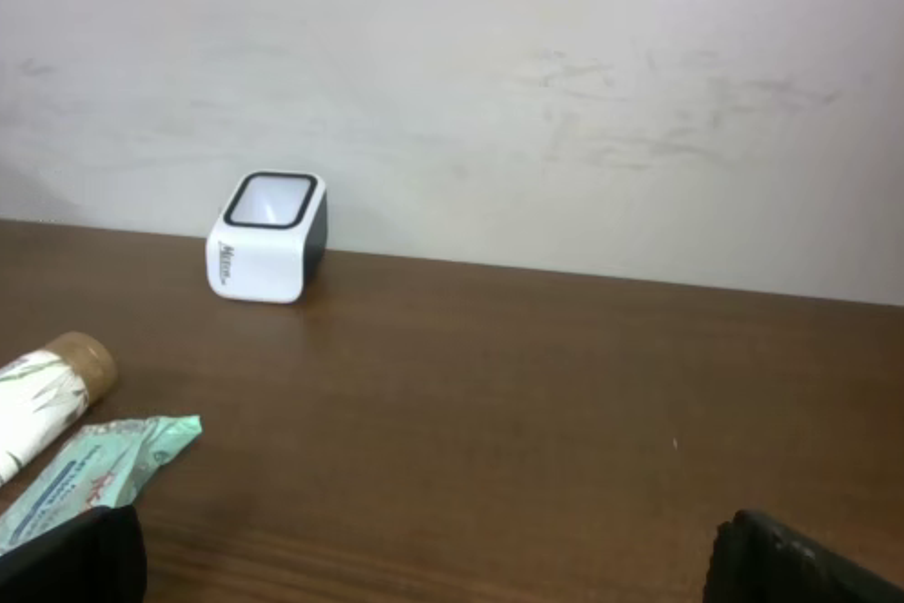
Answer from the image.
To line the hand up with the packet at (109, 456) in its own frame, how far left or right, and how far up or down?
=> left: 16.0 cm and down: 11.6 cm
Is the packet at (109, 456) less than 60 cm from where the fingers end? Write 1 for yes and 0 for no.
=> 1
